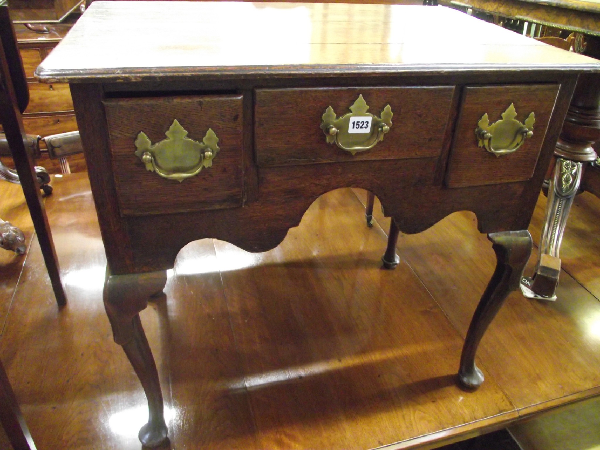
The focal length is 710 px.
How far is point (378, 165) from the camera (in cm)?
103.1
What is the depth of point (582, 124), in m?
1.479
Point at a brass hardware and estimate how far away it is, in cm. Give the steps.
Position in the image: (177, 153)
Edges: (135, 154), (218, 152)
Size in pixels = √((218 - 135)² + (154 - 152)²) = 83 px
True size ≈ 10.6 cm
Depth = focal length · true size / size in pixels = 710 · 10.6 / 83 = 90.7 cm
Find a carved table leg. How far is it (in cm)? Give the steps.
Position in the image: (494, 297)
Edges: (462, 384), (518, 231)
Size in pixels = √((518 - 462)² + (384 - 231)²) = 163 px
True size ≈ 27.3 cm
Depth = focal length · true size / size in pixels = 710 · 27.3 / 163 = 118.9 cm
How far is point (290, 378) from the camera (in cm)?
132.0
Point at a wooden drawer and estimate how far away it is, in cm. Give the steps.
Position in the image: (308, 108)
Edges: (256, 128), (447, 117)
Size in pixels = √((447 - 256)² + (128 - 117)²) = 191 px
True size ≈ 26.0 cm
Depth = focal length · true size / size in pixels = 710 · 26.0 / 191 = 96.6 cm
